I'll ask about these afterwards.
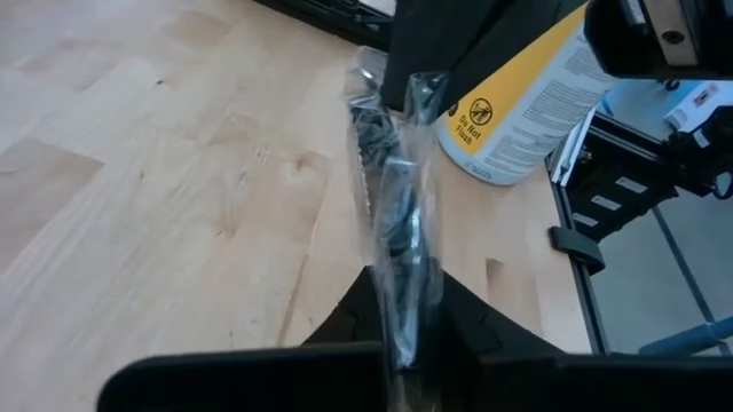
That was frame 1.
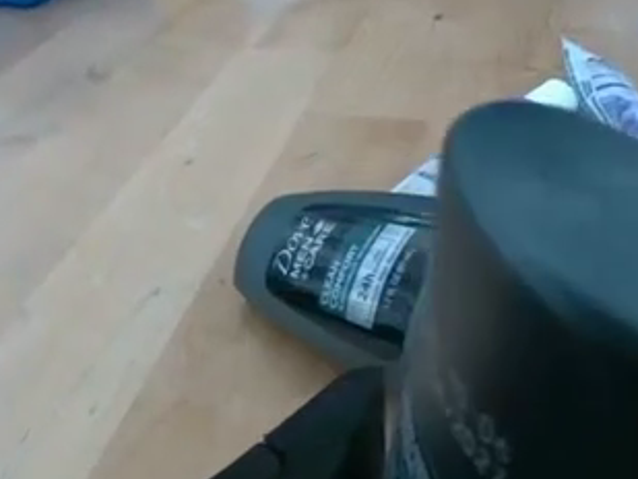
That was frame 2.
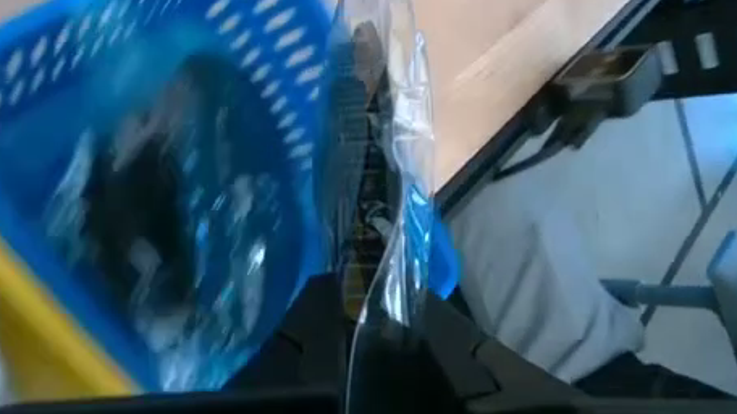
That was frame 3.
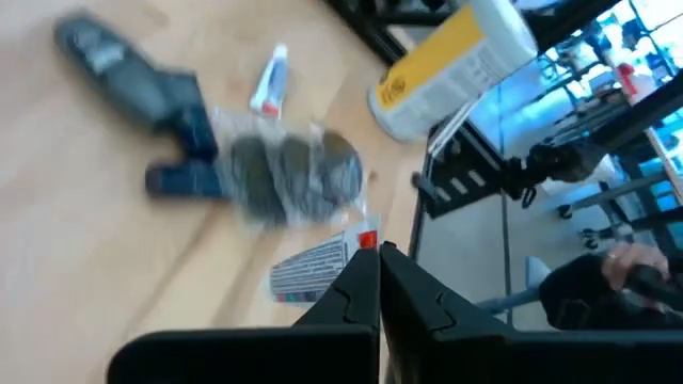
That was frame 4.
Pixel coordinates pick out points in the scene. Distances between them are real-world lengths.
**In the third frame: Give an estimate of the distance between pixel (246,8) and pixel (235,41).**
0.5 in

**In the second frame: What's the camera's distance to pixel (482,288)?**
2.3 in

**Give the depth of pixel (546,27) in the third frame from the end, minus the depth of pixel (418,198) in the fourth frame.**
-8.4 in

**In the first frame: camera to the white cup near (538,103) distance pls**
11.7 in

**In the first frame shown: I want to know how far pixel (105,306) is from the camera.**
7.4 in

